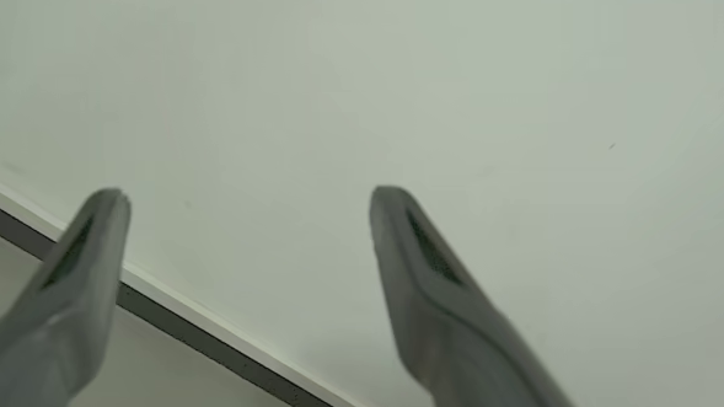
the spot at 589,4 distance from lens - 67.8 cm
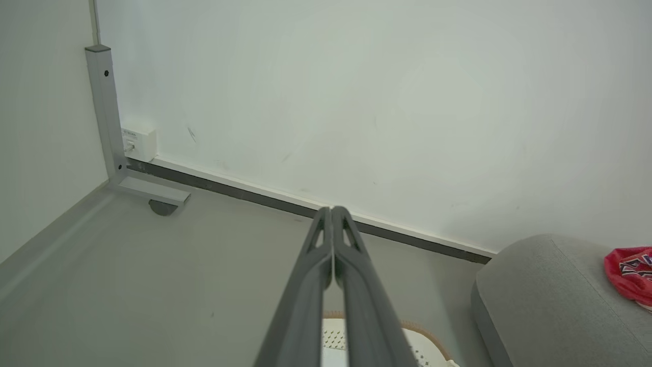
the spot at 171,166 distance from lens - 74.0 cm
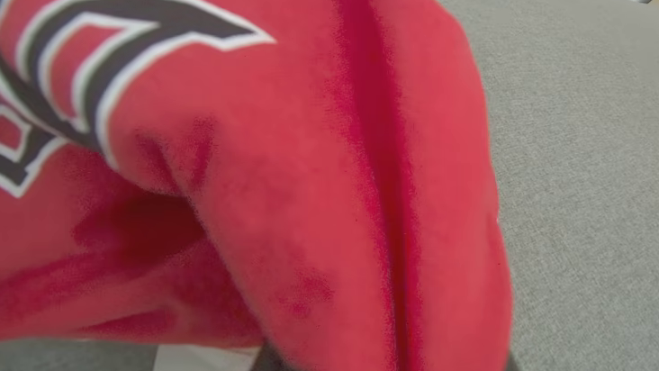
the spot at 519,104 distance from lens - 21.4 cm
